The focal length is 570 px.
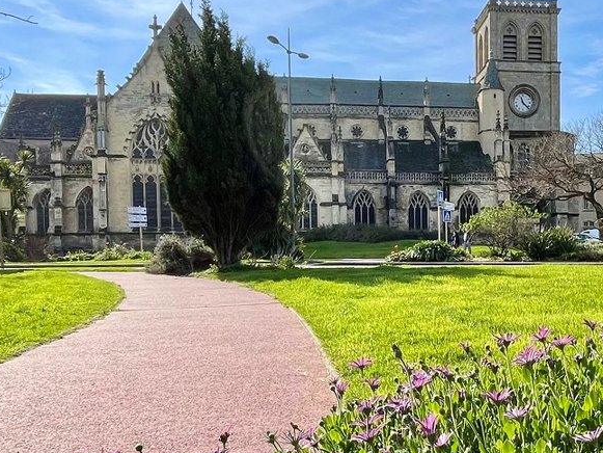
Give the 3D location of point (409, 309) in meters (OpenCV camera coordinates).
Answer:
(1.50, 1.14, 7.89)

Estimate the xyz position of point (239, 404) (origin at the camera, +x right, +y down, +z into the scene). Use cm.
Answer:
(-46, 132, 433)

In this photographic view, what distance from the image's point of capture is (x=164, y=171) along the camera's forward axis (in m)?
19.3

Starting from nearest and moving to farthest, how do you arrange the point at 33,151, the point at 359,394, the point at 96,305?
the point at 359,394
the point at 96,305
the point at 33,151

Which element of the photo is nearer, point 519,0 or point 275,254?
point 275,254

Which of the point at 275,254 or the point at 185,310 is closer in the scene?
the point at 185,310

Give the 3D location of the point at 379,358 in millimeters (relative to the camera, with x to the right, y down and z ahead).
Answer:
(689, 1160, 5047)

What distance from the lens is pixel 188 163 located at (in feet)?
61.1

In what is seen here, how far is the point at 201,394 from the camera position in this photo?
4.64 m

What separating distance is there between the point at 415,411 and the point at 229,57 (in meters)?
18.0

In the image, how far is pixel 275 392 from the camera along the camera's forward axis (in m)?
4.59

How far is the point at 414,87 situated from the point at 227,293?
171 feet

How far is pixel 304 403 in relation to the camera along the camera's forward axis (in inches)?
167

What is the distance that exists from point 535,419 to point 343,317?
5289mm

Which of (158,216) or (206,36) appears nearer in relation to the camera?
(206,36)

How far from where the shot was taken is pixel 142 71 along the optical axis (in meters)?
41.1

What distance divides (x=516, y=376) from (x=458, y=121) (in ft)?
180

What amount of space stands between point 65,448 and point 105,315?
6.12 m

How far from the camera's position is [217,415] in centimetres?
411

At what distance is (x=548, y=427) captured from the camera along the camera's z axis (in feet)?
7.22

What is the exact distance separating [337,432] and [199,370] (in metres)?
3.34

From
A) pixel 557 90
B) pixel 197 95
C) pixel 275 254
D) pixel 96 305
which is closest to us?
pixel 96 305

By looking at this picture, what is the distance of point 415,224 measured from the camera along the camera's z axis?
46.9 m
